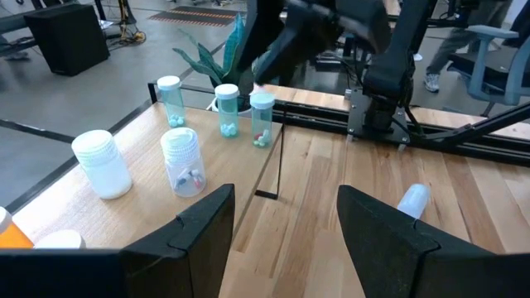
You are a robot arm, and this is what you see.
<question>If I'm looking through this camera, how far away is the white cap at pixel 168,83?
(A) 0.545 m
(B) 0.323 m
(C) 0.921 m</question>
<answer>B</answer>
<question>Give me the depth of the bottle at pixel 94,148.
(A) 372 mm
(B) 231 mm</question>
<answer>B</answer>
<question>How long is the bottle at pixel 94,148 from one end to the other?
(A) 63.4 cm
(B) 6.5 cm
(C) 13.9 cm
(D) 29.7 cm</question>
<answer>B</answer>
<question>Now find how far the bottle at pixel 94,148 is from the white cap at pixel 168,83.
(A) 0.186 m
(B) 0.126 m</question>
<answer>B</answer>
